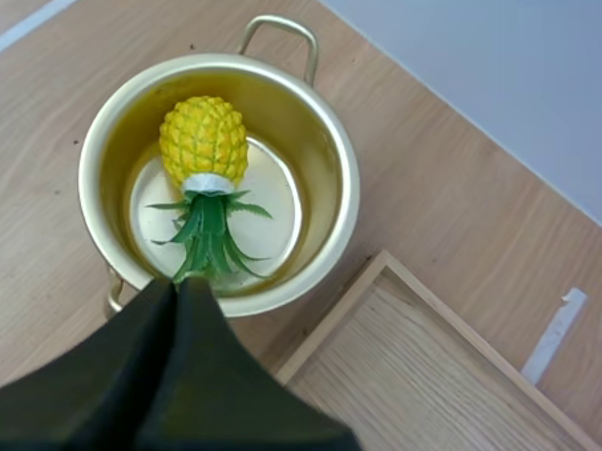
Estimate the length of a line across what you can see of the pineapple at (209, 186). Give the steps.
Actual span: about 11.5 cm
Edges: (202, 96), (216, 275)
Span in pixels = sqrt((216 - 202)^2 + (275 - 96)^2) = 180 px
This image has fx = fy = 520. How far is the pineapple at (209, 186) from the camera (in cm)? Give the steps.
Distance = focal length * actual span / span in pixels = 520 * 11.5 / 180 = 33.2 cm
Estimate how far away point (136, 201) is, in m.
0.35
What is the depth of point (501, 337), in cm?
35.3
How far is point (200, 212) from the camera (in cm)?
31.7
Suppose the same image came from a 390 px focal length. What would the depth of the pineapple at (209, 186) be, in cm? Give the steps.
Distance = focal length * actual span / span in pixels = 390 * 11.5 / 180 = 24.9 cm
